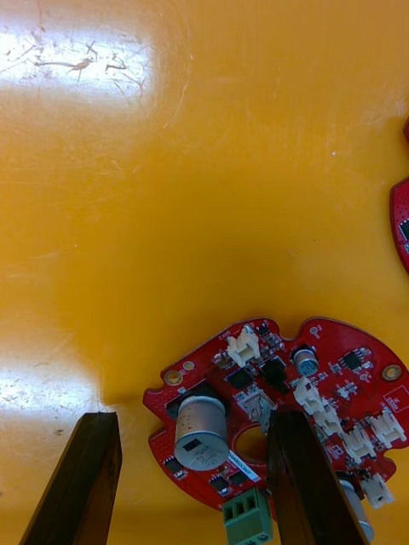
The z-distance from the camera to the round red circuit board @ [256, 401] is 10.8 cm.
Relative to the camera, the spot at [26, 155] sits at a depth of 9.1 cm.
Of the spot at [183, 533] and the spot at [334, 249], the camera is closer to the spot at [334, 249].
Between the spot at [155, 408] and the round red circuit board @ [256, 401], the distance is 3.3 cm.
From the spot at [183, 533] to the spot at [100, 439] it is 7.8 cm.
